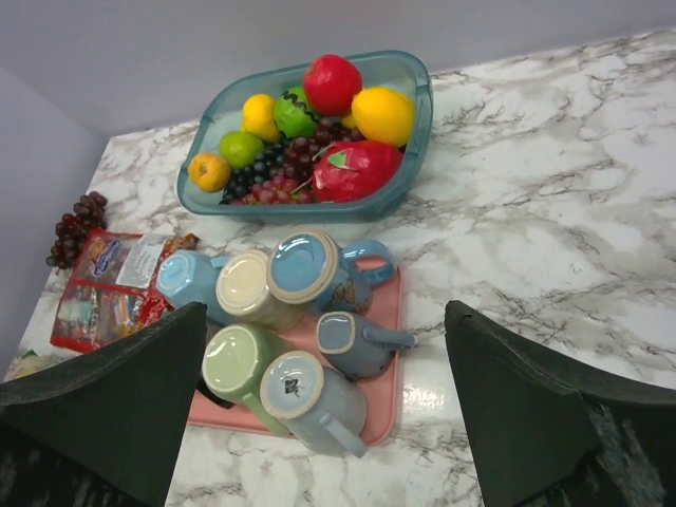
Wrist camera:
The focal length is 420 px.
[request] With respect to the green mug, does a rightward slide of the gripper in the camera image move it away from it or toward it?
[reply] away from it
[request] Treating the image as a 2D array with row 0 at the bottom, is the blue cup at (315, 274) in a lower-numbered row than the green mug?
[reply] no
